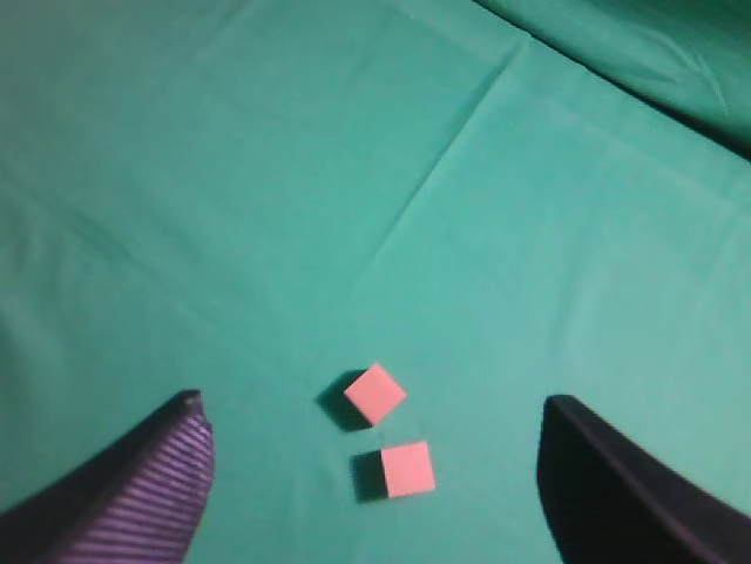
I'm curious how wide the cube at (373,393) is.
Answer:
The cube at (373,393): about 2.9 centimetres.
